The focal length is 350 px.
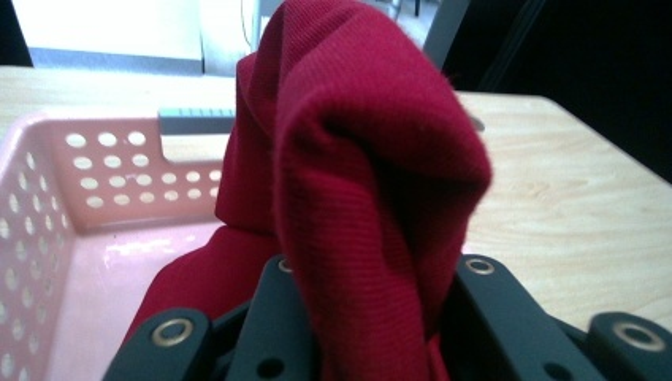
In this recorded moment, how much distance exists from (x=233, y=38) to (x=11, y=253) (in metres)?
1.917

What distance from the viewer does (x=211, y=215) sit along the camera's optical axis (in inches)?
10.24

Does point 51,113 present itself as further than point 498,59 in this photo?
No

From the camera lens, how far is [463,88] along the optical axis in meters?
1.589

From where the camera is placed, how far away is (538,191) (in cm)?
39.0

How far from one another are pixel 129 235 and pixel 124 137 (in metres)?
0.071

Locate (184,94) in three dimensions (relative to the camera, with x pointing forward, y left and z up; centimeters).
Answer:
(38.0, 16.8, 10.7)

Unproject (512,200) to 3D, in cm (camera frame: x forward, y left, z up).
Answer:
(36.6, -18.8, -1.1)

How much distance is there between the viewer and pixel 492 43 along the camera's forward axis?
4.780 ft

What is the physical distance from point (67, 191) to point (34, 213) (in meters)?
0.040

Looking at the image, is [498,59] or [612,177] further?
[498,59]

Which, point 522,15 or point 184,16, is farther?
point 184,16

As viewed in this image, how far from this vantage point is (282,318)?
0.207ft

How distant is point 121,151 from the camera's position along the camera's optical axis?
0.682 feet

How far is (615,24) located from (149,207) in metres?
1.483

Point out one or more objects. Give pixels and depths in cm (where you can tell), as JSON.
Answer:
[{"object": "pink basket", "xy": [48, 238], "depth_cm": 18.5}, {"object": "red cloth", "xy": [355, 157]}]

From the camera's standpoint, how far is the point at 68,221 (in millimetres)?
214

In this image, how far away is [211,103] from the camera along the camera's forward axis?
14.89 inches
